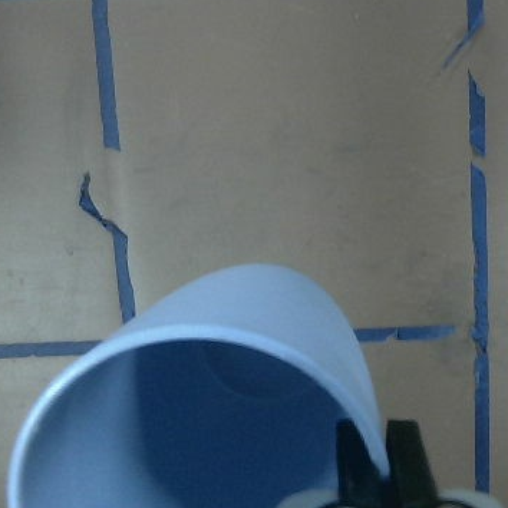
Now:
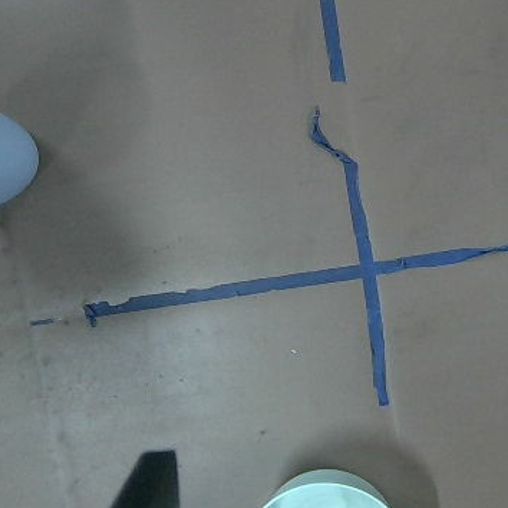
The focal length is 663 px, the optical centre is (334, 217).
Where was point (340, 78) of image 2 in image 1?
[114, 145]
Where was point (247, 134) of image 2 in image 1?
[12, 193]
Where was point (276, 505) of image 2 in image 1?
out of view
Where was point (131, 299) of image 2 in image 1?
out of view
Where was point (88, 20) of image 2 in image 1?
out of view
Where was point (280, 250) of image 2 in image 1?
[41, 317]
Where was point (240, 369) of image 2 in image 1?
out of view
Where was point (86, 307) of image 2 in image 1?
out of view
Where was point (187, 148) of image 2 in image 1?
out of view
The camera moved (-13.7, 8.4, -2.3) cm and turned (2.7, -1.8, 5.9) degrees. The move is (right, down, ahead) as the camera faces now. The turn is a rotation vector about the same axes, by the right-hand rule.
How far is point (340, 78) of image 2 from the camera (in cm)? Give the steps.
Same point in image 1: (114, 145)
Lens distortion: small
Corrected for the turn = (114, 145) rotated by (-2.7, 1.8, -5.9) degrees = (133, 199)
Disparity in x = 133 - 340 = -207 px
Pixels from centre = 133 - 334 = -201 px
Depth = (focal length * move right - pixels from centre * move ahead) / disparity = (663 * (-13.7) - (-201) * (-2.3)) / (-207) = (-9083.1 - 462.3) / (-207) = -9545.4 / (-207) = 46.1 cm
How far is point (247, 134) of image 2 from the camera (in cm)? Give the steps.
Same point in image 1: (12, 193)
Lens distortion: small
Corrected for the turn = (12, 193) rotated by (-2.7, 1.8, -5.9) degrees = (38, 256)
Disparity in x = 38 - 247 = -209 px
Pixels from centre = 38 - 334 = -296 px
Depth = (focal length * move right - pixels from centre * move ahead) / disparity = (663 * (-13.7) - (-296) * (-2.3)) / (-209) = (-9083.1 - 680.8) / (-209) = -9763.9 / (-209) = 46.7 cm
